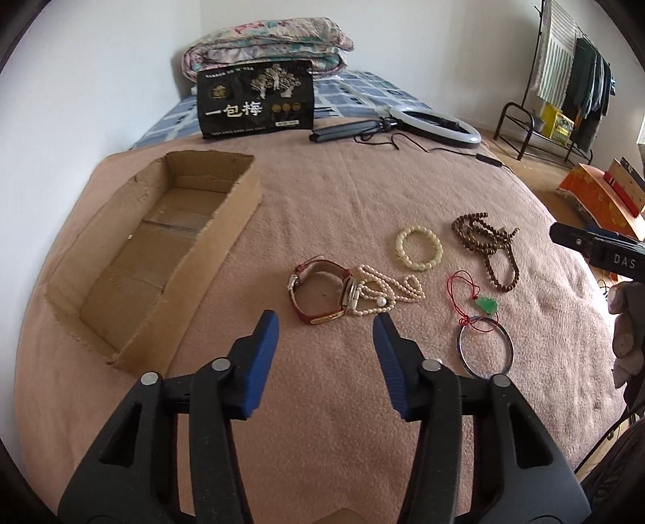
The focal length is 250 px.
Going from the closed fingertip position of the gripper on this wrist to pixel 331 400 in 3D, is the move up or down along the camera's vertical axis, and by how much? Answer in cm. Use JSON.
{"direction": "down", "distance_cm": 7.5}

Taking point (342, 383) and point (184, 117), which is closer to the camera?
point (342, 383)

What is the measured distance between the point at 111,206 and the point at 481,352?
44.1 centimetres

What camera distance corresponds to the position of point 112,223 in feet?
0.741

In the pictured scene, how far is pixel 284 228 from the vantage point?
27.7cm

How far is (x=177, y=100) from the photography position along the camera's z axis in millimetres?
785

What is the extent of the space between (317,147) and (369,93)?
60.4 cm

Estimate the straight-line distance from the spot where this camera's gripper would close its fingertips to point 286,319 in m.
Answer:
0.085

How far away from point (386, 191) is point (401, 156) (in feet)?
0.423

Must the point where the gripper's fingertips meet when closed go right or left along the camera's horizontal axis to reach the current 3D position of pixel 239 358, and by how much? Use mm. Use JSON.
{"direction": "left", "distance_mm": 30}

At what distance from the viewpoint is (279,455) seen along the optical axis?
0.133 meters

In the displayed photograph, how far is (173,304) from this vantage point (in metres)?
0.160

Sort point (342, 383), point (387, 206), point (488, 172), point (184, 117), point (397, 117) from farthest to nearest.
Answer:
point (184, 117), point (397, 117), point (488, 172), point (387, 206), point (342, 383)

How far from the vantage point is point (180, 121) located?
2.002ft

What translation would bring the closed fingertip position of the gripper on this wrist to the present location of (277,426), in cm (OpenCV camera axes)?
(-3.4, 9.1, 1.8)

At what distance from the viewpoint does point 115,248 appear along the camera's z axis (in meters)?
0.234

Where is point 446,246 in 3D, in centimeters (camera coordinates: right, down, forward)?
(14.5, -0.9, 26.7)

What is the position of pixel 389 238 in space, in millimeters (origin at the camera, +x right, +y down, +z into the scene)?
(74, -18, 274)

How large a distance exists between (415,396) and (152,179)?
37.8 cm

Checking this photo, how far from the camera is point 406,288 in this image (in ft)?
0.760

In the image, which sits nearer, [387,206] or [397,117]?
[387,206]

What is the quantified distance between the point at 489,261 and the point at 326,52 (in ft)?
3.488

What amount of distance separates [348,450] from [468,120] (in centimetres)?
228.1

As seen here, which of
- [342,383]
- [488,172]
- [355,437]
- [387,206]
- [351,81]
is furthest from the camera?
[351,81]

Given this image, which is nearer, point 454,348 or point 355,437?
point 355,437

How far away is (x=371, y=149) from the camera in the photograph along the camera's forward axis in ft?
1.382

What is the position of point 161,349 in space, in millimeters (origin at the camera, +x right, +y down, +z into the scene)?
(-125, 74, 152)
